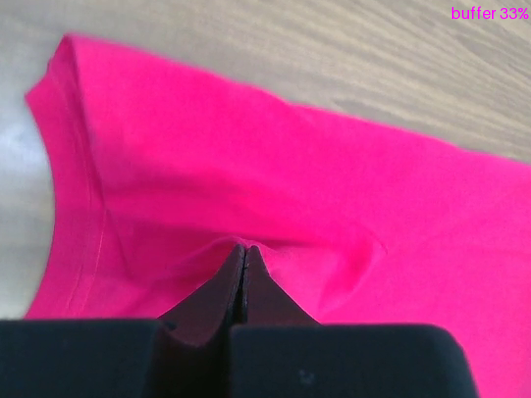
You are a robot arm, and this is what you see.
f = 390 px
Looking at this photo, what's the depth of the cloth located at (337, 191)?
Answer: Roughly 282 mm.
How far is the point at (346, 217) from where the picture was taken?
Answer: That's 286 mm.
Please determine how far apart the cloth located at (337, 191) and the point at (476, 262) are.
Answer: Straight line: 173 mm.
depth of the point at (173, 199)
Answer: It's 235 mm away.
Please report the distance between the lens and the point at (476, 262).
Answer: Estimated at 355 mm.
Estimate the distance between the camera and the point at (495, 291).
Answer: The point at (495, 291) sits about 372 mm away.
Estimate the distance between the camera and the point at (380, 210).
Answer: Roughly 299 mm.
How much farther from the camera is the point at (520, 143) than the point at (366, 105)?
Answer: Around 82 mm, I think.
